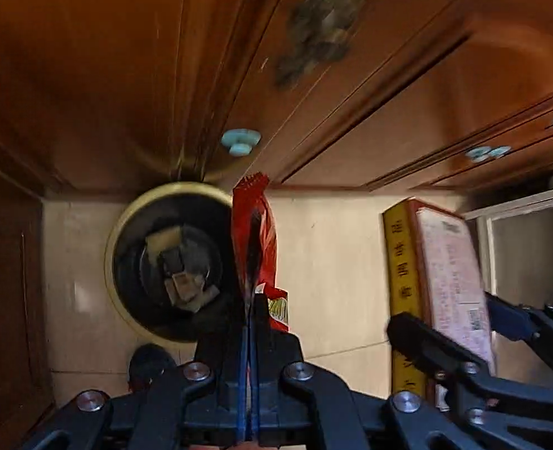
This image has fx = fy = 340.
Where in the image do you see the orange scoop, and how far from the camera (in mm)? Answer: Not in view
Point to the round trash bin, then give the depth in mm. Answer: (171, 265), 655 mm
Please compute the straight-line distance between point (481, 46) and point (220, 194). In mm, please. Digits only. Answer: 411
